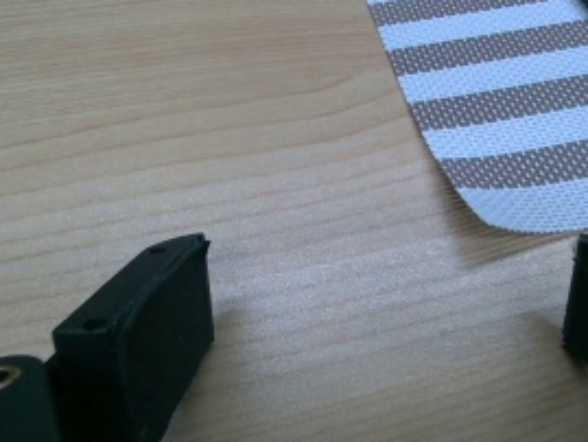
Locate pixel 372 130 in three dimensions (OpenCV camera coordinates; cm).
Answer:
(2.2, -2.5, 13.0)

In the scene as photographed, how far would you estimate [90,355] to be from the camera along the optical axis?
6.5cm

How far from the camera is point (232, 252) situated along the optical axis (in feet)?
0.376

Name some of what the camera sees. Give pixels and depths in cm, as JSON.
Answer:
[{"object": "striped mat", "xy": [534, 114], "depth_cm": 12.7}]

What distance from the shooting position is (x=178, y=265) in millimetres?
81

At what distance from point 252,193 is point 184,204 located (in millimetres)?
17

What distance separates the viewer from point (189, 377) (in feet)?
0.273

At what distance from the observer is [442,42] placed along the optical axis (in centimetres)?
14.4

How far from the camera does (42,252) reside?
0.393ft

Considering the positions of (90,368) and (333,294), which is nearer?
(90,368)

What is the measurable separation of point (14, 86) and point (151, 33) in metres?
0.043

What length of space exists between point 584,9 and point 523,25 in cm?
2.2

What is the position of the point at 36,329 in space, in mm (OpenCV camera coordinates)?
(-57, 24, 110)

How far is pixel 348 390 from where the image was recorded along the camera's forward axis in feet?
0.315

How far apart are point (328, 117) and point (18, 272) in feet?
0.283

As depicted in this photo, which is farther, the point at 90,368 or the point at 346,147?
the point at 346,147

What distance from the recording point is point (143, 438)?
68 millimetres

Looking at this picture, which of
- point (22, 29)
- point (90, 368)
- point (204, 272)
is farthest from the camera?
point (22, 29)
